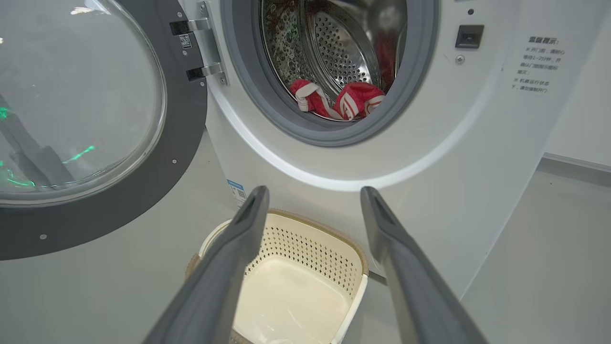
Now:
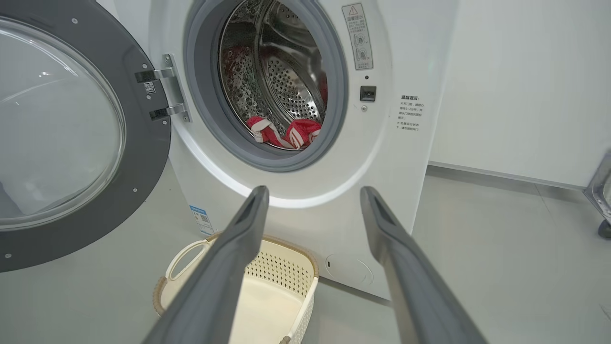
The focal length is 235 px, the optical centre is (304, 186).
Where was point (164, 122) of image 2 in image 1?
[201, 83]
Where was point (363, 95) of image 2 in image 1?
[461, 40]
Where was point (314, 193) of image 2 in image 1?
[370, 174]
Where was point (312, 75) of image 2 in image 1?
[368, 33]
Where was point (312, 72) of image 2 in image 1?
[368, 30]
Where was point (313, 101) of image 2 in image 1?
[366, 65]
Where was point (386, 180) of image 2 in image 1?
[478, 162]
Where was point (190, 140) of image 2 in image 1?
[227, 106]
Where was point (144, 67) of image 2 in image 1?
[179, 15]
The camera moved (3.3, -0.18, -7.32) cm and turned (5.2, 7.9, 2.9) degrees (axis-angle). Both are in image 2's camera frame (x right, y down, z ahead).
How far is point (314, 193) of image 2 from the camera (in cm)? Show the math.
Same point in image 1: (370, 174)
Lens distortion: small
Without the rotation = (370, 174) rotated by (-5.2, -7.9, -2.9) degrees = (336, 193)
Parallax in x = 336 − 314 = 22 px
Pixels from centre = 336 − 304 = 32 px
Depth = (focal length × move right − pixels from centre × move ahead) / parallax = (235 × 3.3 − 32 × (-7.32)) / 22 = (775.5 − (-234.24)) / 22 = 1009.74 / 22 = 45.9 cm
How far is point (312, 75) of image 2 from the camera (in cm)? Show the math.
Same point in image 1: (368, 33)
Lens distortion: small
Without the rotation = (368, 33) rotated by (-5.2, -7.9, -2.9) degrees = (325, 63)
Parallax in x = 325 − 312 = 13 px
Pixels from centre = 325 − 304 = 21 px
Depth = (focal length × move right − pixels from centre × move ahead) / parallax = (235 × 3.3 − 21 × (-7.32)) / 13 = (775.5 − (-153.72)) / 13 = 929.22 / 13 = 71.5 cm
